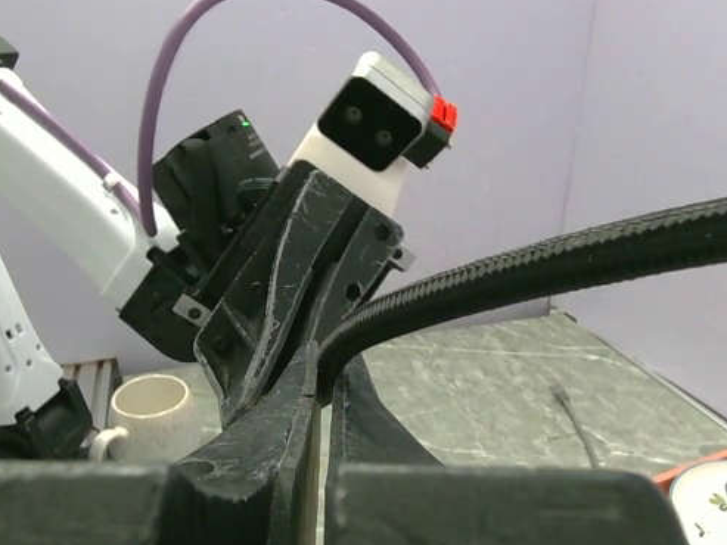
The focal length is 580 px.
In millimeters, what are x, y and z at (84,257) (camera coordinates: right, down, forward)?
(-179, -10, 368)

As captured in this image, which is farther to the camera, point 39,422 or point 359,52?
point 359,52

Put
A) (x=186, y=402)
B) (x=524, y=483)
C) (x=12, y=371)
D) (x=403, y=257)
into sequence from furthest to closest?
(x=186, y=402), (x=12, y=371), (x=403, y=257), (x=524, y=483)

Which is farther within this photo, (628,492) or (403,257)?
(403,257)

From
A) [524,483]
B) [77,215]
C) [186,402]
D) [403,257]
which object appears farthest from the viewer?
[186,402]

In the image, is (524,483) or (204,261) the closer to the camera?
(524,483)

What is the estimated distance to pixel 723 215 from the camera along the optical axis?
0.067 metres

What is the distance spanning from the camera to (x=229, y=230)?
33.8cm

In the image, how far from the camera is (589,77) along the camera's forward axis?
886 mm

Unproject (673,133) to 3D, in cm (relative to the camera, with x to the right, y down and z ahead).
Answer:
(40.0, -18.0, 75.8)

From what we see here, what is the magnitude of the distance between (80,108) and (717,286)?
0.809 m

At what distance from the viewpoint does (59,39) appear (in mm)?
656

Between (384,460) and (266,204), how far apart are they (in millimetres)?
215

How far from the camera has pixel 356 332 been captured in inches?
4.20

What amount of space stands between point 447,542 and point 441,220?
0.885 m

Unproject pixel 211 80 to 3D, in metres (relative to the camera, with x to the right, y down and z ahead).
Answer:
(-0.189, -0.239, 0.722)

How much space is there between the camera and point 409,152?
0.280m

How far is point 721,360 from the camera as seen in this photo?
732 millimetres

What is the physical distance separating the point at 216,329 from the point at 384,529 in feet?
0.773

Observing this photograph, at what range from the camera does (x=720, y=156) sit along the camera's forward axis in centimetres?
69.9

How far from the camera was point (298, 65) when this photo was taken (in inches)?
29.51

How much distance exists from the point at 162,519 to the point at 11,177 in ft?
1.294

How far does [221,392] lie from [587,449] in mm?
562
